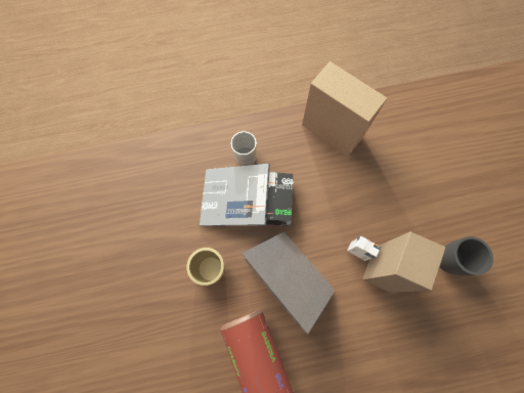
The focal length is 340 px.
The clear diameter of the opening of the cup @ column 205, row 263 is 47 mm.
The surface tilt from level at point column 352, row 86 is 0 degrees.
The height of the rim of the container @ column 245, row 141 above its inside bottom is 56 mm.
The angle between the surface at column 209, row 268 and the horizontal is 0 degrees.
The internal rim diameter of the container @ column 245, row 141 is 38 mm.
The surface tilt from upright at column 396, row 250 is 0 degrees.
